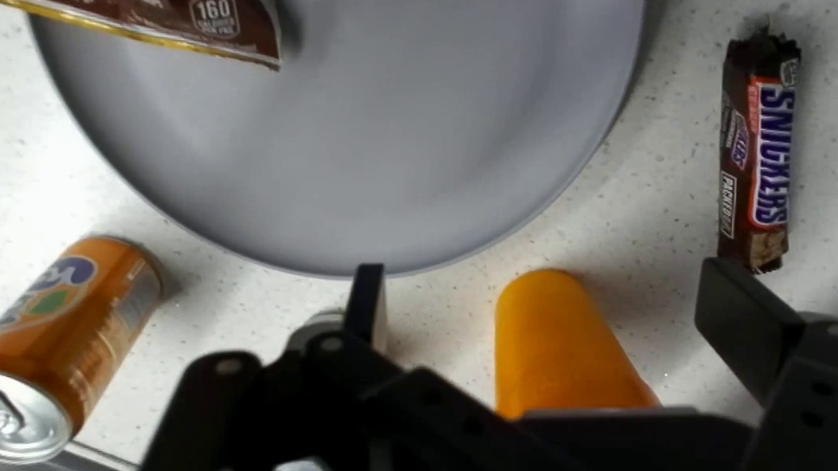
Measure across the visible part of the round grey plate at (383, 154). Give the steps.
Physical span ≈ 25.5 cm
Edges: (69, 107), (617, 107)
Span in pixels = 617 - 69 = 548 px
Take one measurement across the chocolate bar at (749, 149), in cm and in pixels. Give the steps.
Physical span ≈ 3.2 cm
Edges: (720, 147), (790, 152)
Span in pixels = sqrt((790 - 720)^2 + (152 - 147)^2) = 70 px
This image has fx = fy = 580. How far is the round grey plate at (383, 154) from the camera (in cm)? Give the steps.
Depth = focal length * physical span / span in pixels = 580 * 25.5 / 548 = 27.0 cm
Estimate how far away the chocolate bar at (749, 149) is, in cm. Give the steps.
Depth = focal length * physical span / span in pixels = 580 * 3.2 / 70 = 26.5 cm
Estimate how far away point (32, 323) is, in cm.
25.6
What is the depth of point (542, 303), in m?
0.31
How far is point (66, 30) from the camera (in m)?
0.26
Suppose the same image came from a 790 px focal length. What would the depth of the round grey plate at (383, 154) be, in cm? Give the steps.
Depth = focal length * physical span / span in pixels = 790 * 25.5 / 548 = 36.8 cm
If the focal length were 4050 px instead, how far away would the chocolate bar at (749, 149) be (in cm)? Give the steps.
Depth = focal length * physical span / span in pixels = 4050 * 3.2 / 70 = 185.1 cm
